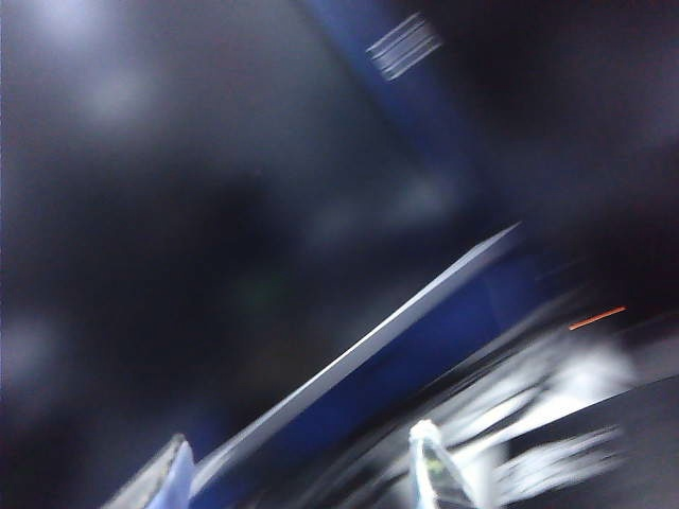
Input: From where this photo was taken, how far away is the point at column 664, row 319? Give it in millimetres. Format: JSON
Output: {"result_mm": 409}
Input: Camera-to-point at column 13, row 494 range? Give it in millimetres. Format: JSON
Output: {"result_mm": 395}
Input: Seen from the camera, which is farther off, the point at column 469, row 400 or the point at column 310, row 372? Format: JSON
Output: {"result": "point at column 469, row 400"}
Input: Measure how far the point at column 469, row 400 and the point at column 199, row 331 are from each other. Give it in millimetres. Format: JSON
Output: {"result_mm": 271}
